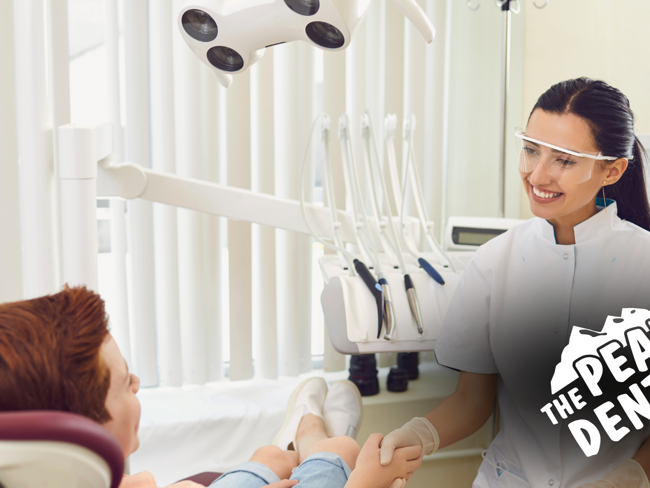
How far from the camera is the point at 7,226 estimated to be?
184 cm

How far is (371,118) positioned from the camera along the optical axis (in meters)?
2.11

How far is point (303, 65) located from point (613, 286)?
1.30m

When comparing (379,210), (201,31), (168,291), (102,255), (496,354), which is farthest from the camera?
(102,255)

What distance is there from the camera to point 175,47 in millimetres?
1922

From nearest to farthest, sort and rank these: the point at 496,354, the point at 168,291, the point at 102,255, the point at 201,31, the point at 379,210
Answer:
1. the point at 201,31
2. the point at 496,354
3. the point at 379,210
4. the point at 168,291
5. the point at 102,255

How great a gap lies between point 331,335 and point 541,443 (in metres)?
0.45

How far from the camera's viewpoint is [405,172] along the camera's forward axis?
1.45 metres

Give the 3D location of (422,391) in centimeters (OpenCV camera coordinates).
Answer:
(32, 48, 202)

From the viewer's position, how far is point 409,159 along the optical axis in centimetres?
153

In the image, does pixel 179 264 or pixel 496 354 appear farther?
pixel 179 264

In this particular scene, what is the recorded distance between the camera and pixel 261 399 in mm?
2004

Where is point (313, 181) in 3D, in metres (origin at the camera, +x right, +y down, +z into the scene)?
(-0.04, -0.21, 2.07)

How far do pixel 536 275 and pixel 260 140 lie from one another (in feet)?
3.72

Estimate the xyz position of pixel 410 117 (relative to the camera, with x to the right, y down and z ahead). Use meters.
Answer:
(0.20, -0.30, 1.50)

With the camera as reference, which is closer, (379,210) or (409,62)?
(379,210)

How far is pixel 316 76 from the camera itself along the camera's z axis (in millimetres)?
2064

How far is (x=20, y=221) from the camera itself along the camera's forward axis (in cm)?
185

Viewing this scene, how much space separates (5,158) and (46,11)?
1.41 feet

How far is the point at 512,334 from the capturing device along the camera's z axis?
44.2 inches

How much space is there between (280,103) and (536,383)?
128cm

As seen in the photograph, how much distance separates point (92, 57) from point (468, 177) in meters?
1.28

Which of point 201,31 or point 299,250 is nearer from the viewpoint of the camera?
point 201,31
